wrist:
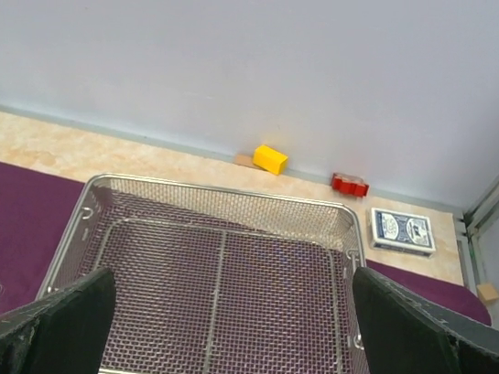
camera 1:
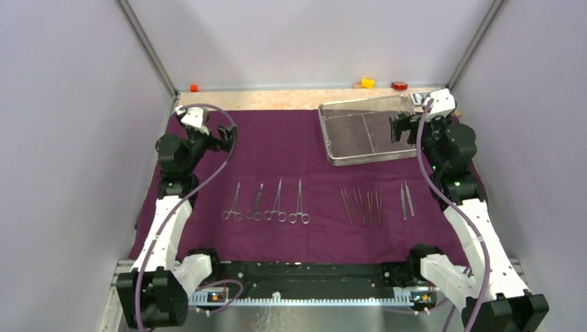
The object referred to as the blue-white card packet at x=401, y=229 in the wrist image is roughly 3 inches long.
